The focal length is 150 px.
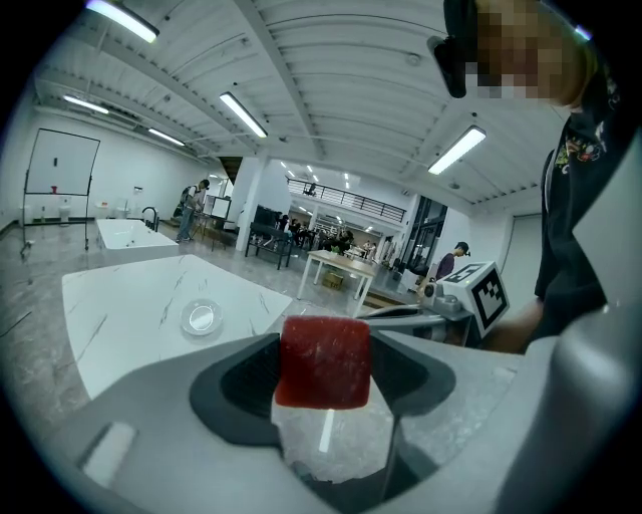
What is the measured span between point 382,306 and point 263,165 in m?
4.518

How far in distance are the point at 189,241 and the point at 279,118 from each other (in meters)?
3.643

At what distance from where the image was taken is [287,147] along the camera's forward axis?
3310 mm

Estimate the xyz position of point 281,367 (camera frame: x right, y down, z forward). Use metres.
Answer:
(-0.026, 0.070, 0.081)

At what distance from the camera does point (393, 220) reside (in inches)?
213.14

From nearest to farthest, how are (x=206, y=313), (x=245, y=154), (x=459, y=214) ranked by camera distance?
(x=206, y=313), (x=459, y=214), (x=245, y=154)

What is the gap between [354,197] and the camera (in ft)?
17.798

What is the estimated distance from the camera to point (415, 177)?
2.859 m

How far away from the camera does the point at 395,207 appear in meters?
5.325

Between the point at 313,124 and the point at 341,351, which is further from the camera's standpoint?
the point at 313,124

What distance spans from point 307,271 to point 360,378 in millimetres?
2243

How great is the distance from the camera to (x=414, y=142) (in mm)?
1860

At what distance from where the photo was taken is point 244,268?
2.838 meters

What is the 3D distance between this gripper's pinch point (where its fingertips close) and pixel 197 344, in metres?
0.398

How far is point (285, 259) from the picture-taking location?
4186 millimetres

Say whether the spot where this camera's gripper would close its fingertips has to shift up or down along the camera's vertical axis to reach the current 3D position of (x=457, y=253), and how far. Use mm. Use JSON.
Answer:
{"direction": "up", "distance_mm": 108}

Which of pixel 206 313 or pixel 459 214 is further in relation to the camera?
pixel 459 214

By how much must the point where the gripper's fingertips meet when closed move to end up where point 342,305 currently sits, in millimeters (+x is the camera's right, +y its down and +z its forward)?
(340, 808, 2476)

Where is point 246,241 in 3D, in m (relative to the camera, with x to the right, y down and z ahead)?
(-2.171, -0.446, 3.994)

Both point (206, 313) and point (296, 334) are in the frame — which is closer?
point (296, 334)

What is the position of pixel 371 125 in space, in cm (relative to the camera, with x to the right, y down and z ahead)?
(77.3, -208.6, 188.8)

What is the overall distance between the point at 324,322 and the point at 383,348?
3.9 centimetres

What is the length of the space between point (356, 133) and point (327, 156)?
3.913 ft

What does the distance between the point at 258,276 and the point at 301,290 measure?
97.0 cm

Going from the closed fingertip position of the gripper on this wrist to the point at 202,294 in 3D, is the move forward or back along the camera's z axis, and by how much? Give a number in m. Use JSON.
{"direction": "forward", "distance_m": 0.366}

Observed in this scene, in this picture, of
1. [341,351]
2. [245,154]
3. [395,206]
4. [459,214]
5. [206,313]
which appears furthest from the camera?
[395,206]

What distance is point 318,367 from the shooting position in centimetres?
7.9
